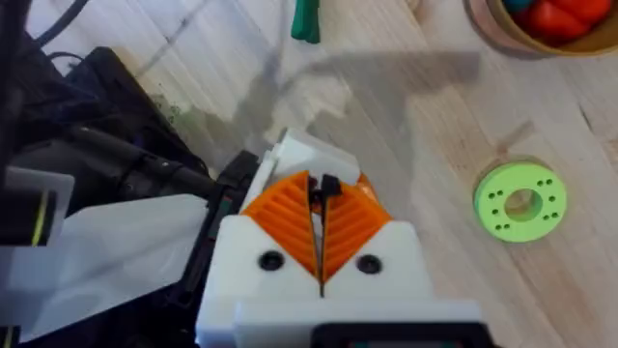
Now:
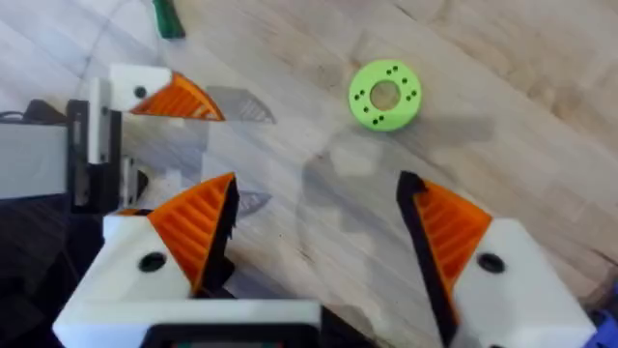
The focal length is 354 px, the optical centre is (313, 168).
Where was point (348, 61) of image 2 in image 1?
[495, 146]
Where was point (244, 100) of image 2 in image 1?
[359, 143]
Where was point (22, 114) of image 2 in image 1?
[81, 59]
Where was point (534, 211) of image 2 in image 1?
out of view
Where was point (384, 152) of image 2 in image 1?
[487, 253]
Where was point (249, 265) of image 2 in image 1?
hidden
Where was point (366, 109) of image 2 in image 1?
[495, 212]
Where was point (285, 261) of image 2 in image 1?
hidden
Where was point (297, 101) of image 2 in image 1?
[419, 167]
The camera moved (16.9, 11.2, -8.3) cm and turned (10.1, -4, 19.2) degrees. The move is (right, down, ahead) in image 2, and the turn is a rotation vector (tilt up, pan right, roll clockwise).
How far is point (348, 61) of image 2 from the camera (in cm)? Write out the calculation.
In image 1: (495, 146)
Lens distortion: small
Corrected for the turn = (495, 146) rotated by (-10.1, 4, -19.2) degrees = (517, 143)
Disparity in x = 517 - 348 = 169 px
Pixels from centre = 517 - 313 = 204 px
Depth = (focal length · move right - pixels from centre · move ahead) / disparity = (354 · 16.9 - 204 · (-8.3)) / 169 = (5982.6 - (-1693.2)) / 169 = 7675.8 / 169 = 45.4 cm
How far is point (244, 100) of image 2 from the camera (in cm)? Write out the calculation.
In image 1: (359, 143)
Lens distortion: small
Corrected for the turn = (359, 143) rotated by (-10.1, 4, -19.2) degrees = (383, 186)
Disparity in x = 383 - 244 = 139 px
Pixels from centre = 383 - 313 = 70 px
Depth = (focal length · move right - pixels from centre · move ahead) / disparity = (354 · 16.9 - 70 · (-8.3)) / 139 = (5982.6 - (-581)) / 139 = 6563.6 / 139 = 47.2 cm
